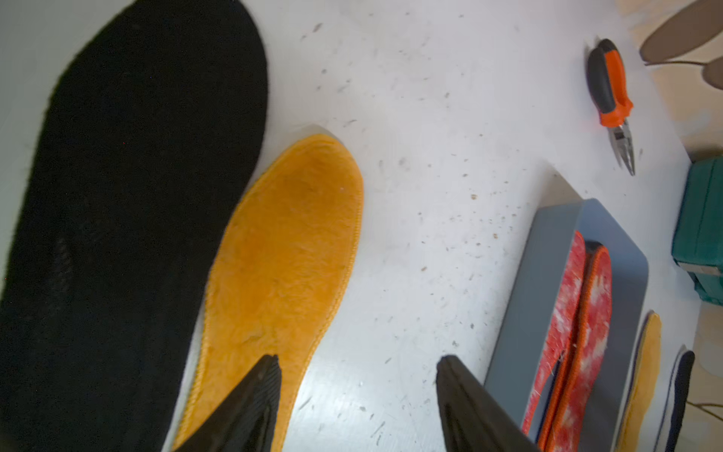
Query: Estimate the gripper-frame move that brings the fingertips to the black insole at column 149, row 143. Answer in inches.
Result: 4.0 inches left, 2.6 inches up, 2.4 inches forward
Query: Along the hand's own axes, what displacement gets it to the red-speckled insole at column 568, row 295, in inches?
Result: 8.5 inches right, 3.6 inches down, 5.4 inches forward
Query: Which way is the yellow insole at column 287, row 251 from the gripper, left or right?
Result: left
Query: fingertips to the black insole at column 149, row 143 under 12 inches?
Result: yes
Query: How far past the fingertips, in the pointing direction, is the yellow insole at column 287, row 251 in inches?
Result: approximately 2.5 inches
